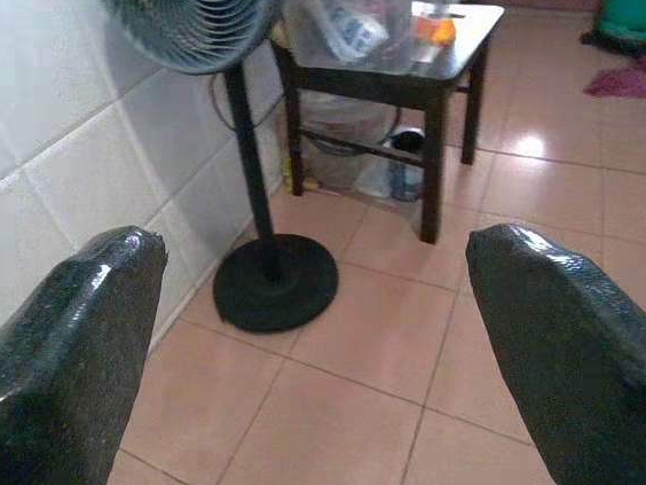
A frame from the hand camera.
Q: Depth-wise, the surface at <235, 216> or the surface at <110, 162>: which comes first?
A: It looks like the surface at <110, 162> is nearer.
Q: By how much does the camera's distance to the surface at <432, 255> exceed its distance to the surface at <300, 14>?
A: Close to 23.1 cm.
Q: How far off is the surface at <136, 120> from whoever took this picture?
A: It's roughly 78.3 cm from the lens.
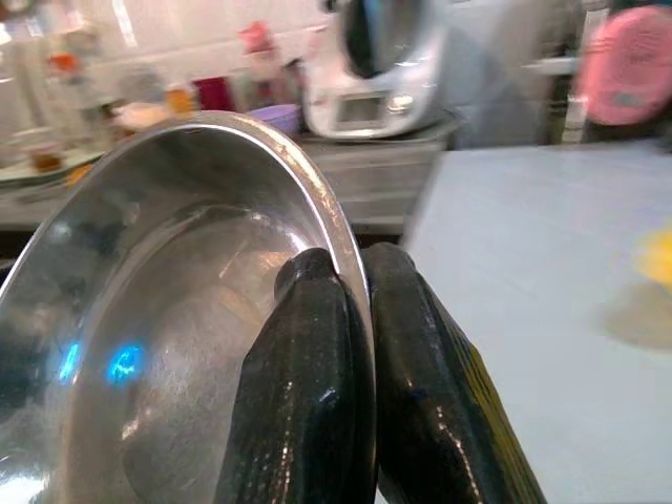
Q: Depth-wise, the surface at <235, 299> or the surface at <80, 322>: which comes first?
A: It looks like the surface at <235, 299> is nearer.
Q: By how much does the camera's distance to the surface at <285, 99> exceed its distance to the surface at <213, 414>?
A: Close to 94.0 cm.
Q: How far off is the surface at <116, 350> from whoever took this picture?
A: It's roughly 16.6 cm from the lens.
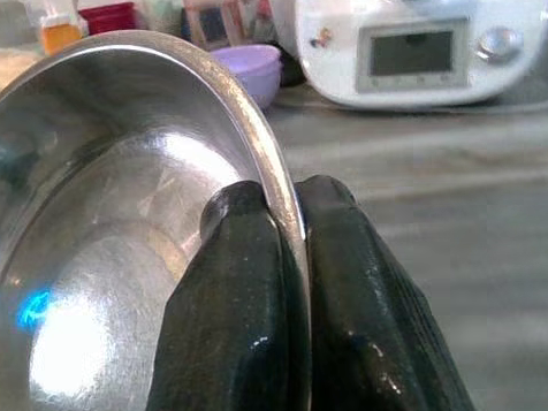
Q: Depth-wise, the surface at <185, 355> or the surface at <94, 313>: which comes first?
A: It looks like the surface at <185, 355> is nearer.
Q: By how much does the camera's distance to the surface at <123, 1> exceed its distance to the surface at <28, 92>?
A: Close to 71.0 cm.
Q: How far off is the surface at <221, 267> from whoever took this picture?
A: It's roughly 6.7 cm from the lens.
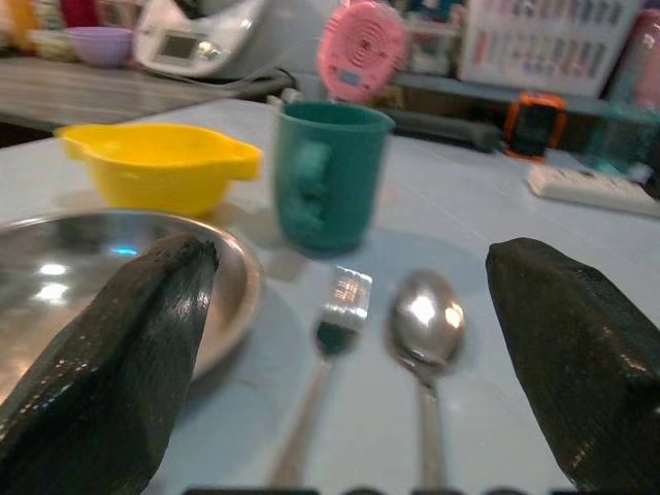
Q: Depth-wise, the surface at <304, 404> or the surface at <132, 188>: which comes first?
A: It looks like the surface at <304, 404> is nearer.
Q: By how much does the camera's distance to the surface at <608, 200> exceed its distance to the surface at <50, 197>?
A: Close to 11.6 cm.
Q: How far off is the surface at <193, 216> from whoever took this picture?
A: It's roughly 30.3 cm from the lens.
